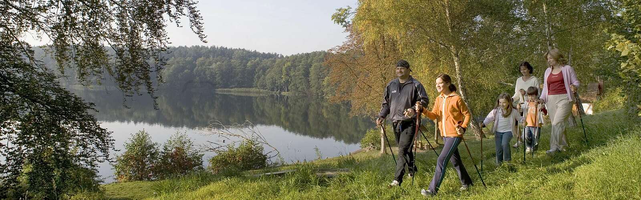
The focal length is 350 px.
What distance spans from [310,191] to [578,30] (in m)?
11.3

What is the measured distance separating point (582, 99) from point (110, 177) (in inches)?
1222

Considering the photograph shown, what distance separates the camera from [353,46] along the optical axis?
20.3 m

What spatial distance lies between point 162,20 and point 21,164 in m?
3.57

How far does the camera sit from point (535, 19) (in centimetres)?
1109

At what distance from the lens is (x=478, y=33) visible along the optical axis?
45.0 feet

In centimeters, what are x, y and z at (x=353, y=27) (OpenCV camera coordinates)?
(164, -359, 1700)

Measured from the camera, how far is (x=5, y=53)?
5.99 metres

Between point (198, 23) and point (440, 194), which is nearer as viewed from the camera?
point (440, 194)

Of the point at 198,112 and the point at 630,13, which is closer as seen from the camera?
the point at 630,13

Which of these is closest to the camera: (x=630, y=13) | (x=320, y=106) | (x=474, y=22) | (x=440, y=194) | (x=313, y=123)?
(x=440, y=194)

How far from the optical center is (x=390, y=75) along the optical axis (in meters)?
17.7

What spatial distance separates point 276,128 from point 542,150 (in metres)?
30.8

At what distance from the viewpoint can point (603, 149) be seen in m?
4.57

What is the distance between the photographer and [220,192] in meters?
5.32

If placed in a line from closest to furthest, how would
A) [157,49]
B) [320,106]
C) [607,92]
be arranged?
1. [157,49]
2. [607,92]
3. [320,106]

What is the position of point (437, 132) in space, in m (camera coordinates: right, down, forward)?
(6.32, 1.76, 18.67)

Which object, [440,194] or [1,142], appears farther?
[1,142]

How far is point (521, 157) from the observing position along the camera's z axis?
17.6ft

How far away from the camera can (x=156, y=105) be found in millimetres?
7965

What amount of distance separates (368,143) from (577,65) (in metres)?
11.2

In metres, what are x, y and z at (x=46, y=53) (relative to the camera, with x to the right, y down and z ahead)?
(-5.41, -0.93, 6.83)

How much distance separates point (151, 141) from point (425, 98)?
11.5m
